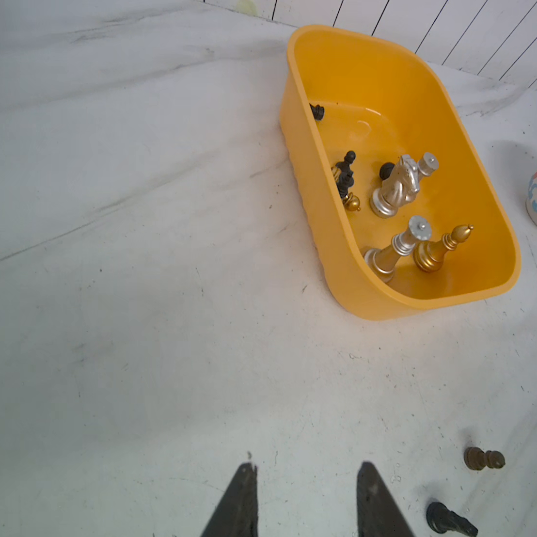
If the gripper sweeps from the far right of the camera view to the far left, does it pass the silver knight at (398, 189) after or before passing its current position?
before
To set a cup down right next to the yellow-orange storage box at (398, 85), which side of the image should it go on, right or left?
right
